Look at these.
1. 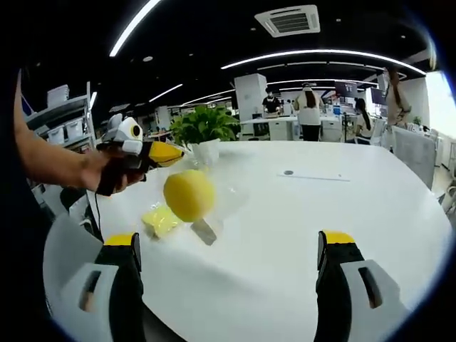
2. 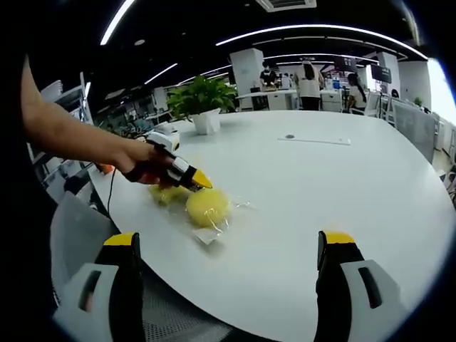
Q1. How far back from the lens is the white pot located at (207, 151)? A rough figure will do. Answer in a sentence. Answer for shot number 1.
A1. It's roughly 786 mm from the lens.

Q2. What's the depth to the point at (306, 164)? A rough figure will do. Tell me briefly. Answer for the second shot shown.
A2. Maybe 373 mm.

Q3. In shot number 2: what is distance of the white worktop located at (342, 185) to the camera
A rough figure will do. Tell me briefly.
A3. About 271 mm.

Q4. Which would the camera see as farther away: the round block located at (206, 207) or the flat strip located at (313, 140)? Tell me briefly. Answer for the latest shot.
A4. Probably the flat strip.

